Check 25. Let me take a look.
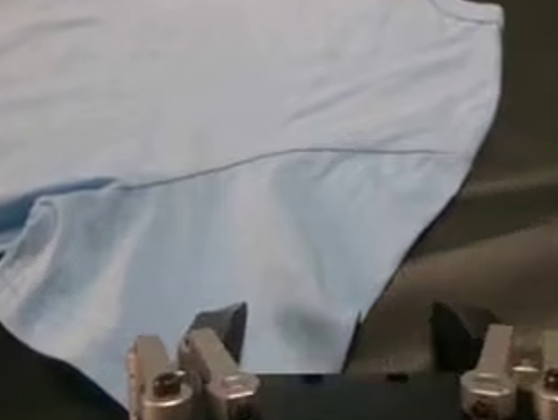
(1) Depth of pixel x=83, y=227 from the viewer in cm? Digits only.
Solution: 28.8
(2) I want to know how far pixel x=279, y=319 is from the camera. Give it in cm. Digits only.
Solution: 24.6
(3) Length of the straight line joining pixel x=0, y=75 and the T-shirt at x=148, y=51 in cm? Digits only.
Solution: 10.1
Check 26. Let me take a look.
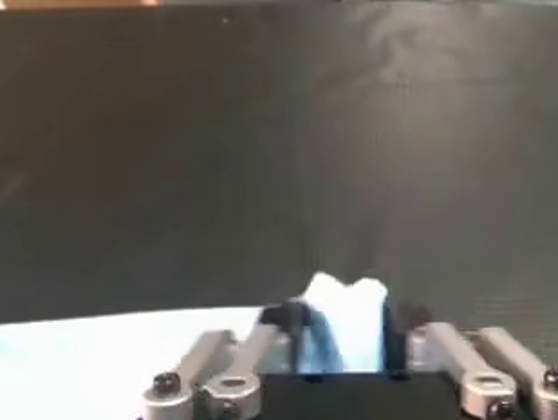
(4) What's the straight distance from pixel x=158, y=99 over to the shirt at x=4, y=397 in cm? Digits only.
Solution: 21.0
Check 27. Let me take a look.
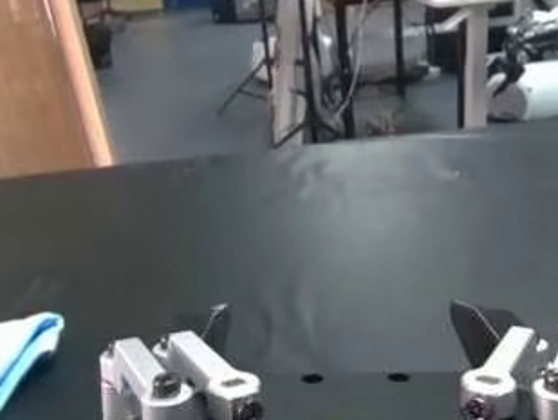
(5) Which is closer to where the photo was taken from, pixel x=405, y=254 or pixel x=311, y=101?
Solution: pixel x=405, y=254
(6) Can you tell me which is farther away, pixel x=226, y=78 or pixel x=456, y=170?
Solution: pixel x=226, y=78
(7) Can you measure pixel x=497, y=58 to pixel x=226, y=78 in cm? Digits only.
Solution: 260.5
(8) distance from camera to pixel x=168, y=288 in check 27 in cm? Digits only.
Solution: 45.8
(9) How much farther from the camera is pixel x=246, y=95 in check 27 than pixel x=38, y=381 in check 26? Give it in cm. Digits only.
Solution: 366.4
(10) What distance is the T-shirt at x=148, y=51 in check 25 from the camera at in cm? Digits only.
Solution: 39.8
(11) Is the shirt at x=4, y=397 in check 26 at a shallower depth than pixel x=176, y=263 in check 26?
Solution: yes
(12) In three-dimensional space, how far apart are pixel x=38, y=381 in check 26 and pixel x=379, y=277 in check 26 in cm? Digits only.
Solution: 13.7
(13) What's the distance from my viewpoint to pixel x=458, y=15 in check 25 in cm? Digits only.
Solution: 37.8
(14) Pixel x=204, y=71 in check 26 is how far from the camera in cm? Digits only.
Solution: 40.3
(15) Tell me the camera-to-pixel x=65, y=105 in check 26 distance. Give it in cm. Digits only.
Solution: 38.4
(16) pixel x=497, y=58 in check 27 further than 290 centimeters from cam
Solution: no
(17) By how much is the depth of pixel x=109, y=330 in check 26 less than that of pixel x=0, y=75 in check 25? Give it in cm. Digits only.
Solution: 16.2
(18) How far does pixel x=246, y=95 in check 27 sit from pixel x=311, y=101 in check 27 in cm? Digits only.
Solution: 156.1
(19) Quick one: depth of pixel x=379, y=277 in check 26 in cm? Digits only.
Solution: 24.9
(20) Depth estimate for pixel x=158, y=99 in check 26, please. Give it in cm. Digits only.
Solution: 38.0
